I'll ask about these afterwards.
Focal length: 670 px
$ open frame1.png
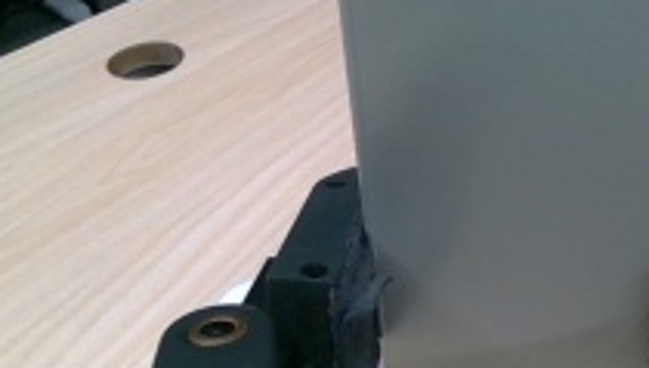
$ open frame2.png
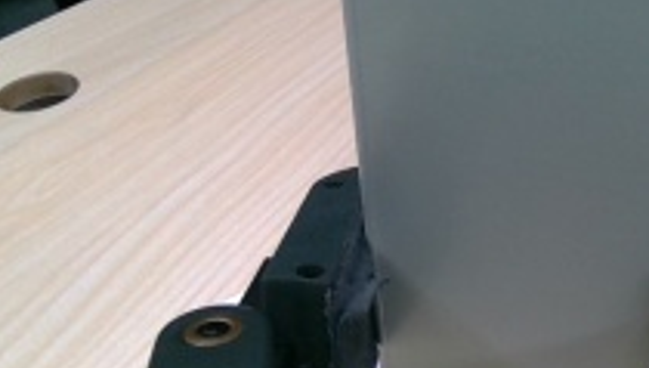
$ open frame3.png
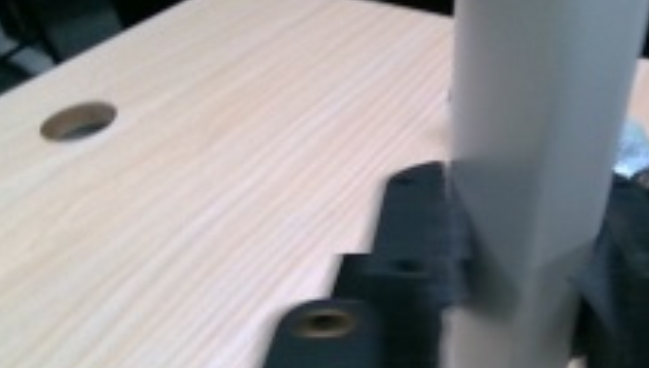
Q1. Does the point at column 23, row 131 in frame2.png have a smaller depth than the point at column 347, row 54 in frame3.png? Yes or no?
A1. Yes.

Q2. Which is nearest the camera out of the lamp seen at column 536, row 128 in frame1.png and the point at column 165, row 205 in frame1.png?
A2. The lamp seen at column 536, row 128 in frame1.png.

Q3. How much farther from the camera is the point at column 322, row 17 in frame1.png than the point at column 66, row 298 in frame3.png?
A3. 15.0 cm.

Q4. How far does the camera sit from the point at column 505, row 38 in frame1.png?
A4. 6.2 cm.

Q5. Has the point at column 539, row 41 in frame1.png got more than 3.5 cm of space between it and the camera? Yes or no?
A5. Yes.

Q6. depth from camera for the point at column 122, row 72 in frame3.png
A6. 55.2 cm.

